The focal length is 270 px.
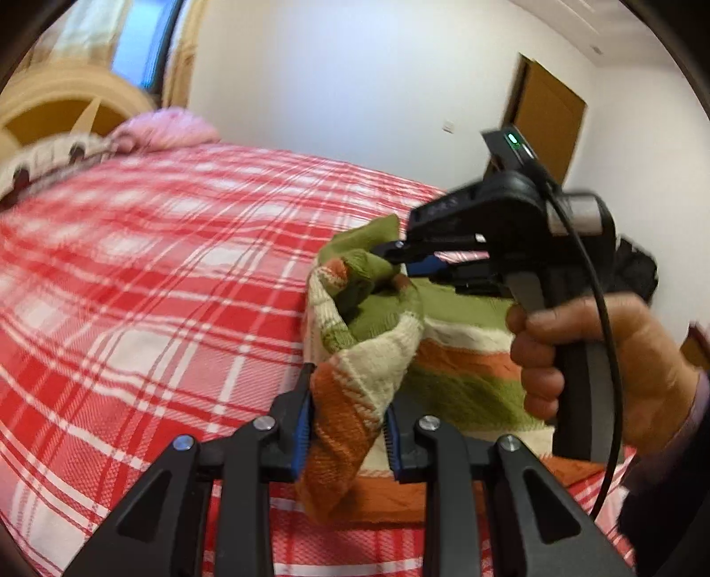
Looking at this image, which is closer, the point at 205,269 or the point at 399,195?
the point at 205,269

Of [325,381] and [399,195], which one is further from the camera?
[399,195]

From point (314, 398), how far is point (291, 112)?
223.0 centimetres

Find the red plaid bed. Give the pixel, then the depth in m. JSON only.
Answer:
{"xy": [155, 275], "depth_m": 0.247}

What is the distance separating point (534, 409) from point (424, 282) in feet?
0.778

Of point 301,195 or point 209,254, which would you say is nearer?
point 209,254

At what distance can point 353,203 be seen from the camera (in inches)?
22.95

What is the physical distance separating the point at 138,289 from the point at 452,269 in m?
0.308

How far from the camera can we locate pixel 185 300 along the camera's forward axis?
0.227m

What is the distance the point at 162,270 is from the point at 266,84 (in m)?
2.120

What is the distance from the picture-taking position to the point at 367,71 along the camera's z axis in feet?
4.943

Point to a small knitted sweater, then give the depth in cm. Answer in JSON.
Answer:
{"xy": [462, 355], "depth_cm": 23.4}

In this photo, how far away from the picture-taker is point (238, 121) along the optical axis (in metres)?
1.687

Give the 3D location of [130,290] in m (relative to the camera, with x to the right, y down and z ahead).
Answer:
(-0.228, -0.013, 0.218)

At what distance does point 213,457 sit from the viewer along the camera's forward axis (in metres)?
0.061

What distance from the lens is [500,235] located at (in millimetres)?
123

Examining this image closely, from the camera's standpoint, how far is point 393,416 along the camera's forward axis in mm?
83

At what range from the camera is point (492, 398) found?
20.4cm

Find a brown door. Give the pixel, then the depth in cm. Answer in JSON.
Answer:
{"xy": [546, 120], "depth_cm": 147.4}

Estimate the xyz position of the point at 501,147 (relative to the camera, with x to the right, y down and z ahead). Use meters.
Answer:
(0.104, -0.104, 0.139)
